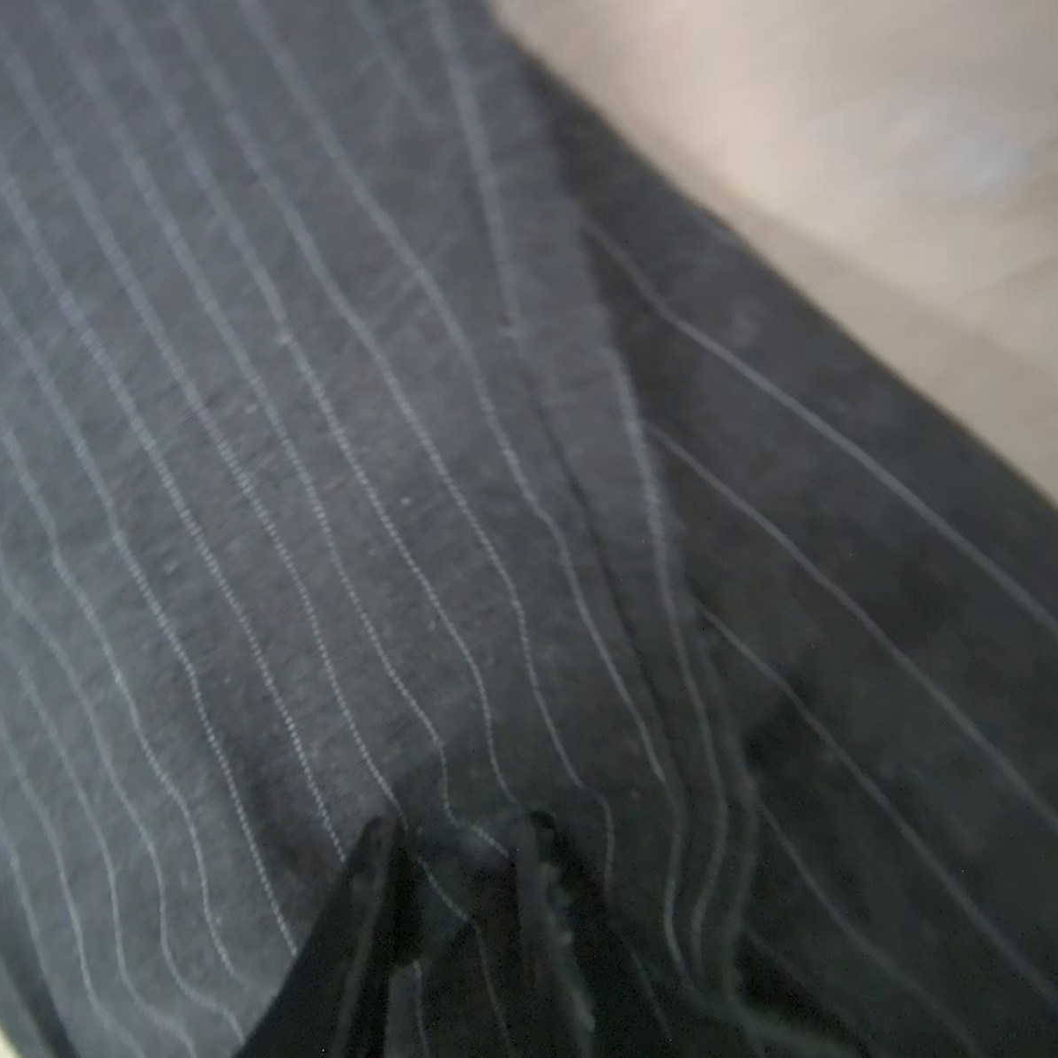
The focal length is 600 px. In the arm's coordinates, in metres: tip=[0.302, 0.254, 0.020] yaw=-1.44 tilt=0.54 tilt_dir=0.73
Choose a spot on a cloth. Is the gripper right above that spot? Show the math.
Cloth: at (241, 450)
Going straight down, the gripper lands at: (453, 858)
Gap right in the image ~ -0.032 m
Gap up in the image ~ 0.061 m
Image right, in the arm's axes = (cos(yaw), sin(yaw)) = (cos(-1.44), sin(-1.44)) = (0.130, -0.991)
Image up, in the arm's axes = (-sin(yaw), cos(yaw)) = (0.991, 0.130)
Move = gap right * image right + gap up * image up = -0.032 * (0.130, -0.991) + 0.061 * (0.991, 0.130) = (0.056, 0.040) m
New position = tip + move = (0.302, 0.254) + (0.056, 0.040) = (0.358, 0.294) m
Length of the move = sqrt(0.056**2 + 0.040**2) = 0.069 m
Lined up (within 0.02 m)? 0.069 >= 0.02, so no
